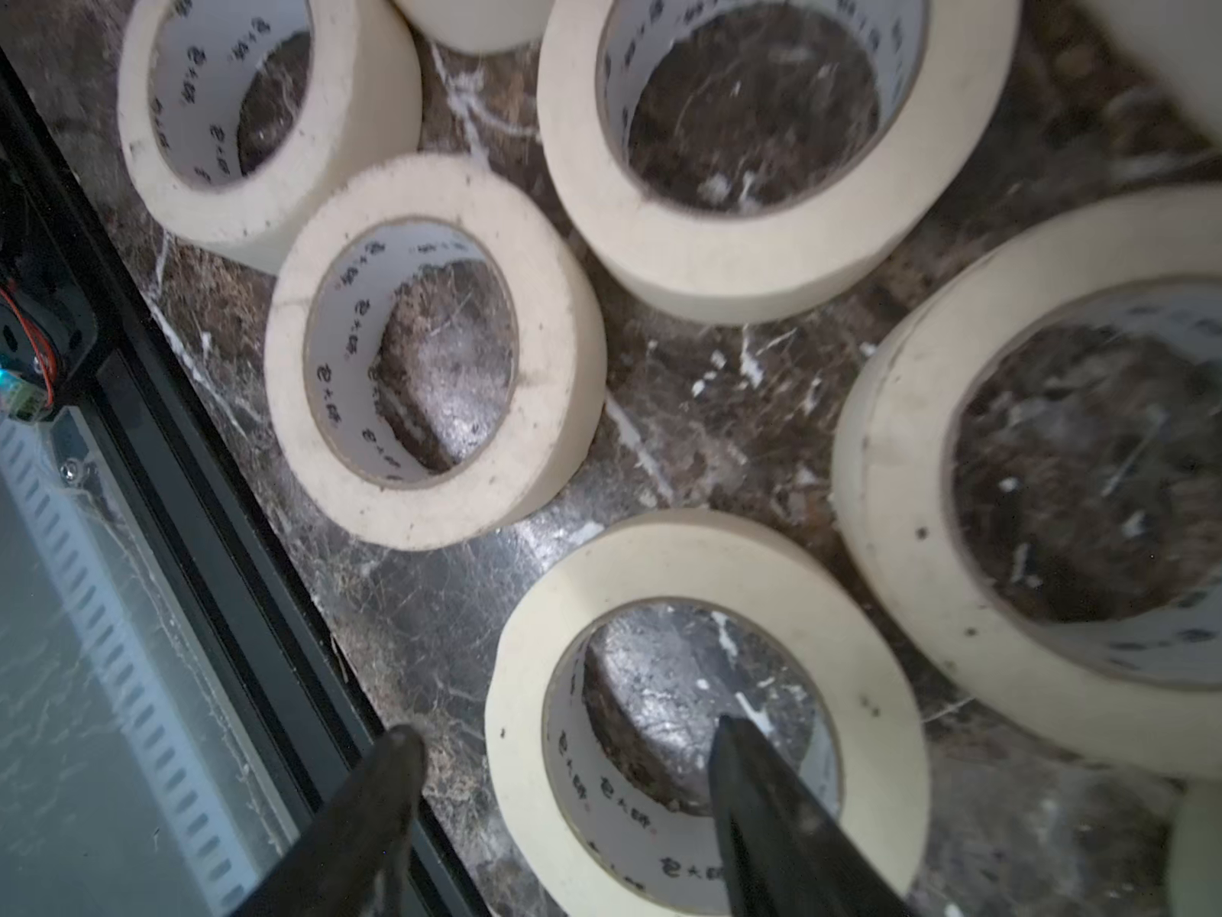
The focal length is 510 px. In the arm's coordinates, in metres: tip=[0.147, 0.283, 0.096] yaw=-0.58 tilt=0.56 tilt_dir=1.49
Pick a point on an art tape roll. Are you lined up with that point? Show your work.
Art tape roll: at (198, 46)
Where the gripper would land: (644, 617)
Offset right in the picture ≈ -0.173 m
Offset up in the picture ≈ 0.204 m
Picture right, in the arm's axes = (cos(yaw), sin(yaw)) = (cos(-0.58), sin(-0.58)) = (0.836, -0.548)
Picture up, in the arm's axes = (-sin(yaw), cos(yaw)) = (0.548, 0.836)
Move = offset right × picture right + offset up × picture up = -0.173 × (0.836, -0.548) + 0.204 × (0.548, 0.836) = (-0.033, 0.265) m
New position = tip + move = (0.147, 0.283) + (-0.033, 0.265) = (0.114, 0.548) m
Distance to move = √((-0.033)² + 0.265²) = 0.267 m
Lined up (within 0.02 m)? 0.267 ≥ 0.02, so no
